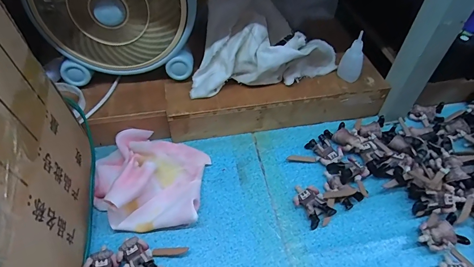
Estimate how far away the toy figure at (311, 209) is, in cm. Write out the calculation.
Edges: (295, 187), (320, 220)
True size ≈ 5.5 cm
Size in the image = √((320 - 295)² + (220 - 187)²) = 41 px
Focal length ≈ 310 px
Depth = focal length × true size / size in the image = 310 × 5.5 / 41 = 41.6 cm
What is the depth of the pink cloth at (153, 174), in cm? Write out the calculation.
Edges: (95, 163), (211, 163)
True size ≈ 15.6 cm
Size in the image = 211 - 95 = 116 px
Depth = focal length × true size / size in the image = 310 × 15.6 / 116 = 41.7 cm
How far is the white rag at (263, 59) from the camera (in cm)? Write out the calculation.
Edges: (192, 75), (335, 54)
True size ≈ 21.8 cm
Size in the image = √((335 - 192)² + (75 - 54)²) = 145 px
Depth = focal length × true size / size in the image = 310 × 21.8 / 145 = 46.6 cm
